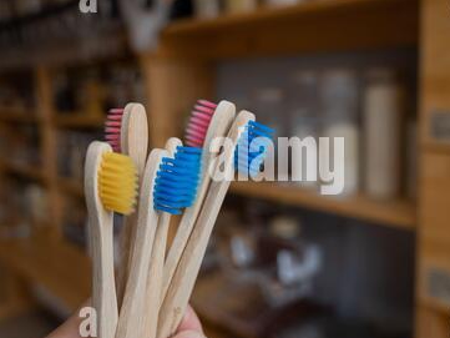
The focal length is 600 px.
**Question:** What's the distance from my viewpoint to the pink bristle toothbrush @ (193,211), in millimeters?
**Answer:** 281 mm

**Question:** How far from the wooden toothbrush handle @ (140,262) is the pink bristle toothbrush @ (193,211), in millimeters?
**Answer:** 34 mm

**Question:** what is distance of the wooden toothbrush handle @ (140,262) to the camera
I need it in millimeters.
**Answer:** 277 mm

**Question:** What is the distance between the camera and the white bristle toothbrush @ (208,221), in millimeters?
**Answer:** 284 mm

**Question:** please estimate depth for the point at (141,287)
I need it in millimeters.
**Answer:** 278 mm

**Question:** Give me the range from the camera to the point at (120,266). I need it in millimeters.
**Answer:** 286 mm

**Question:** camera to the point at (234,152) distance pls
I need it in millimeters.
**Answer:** 274 mm

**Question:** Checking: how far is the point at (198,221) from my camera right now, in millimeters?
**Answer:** 284 mm

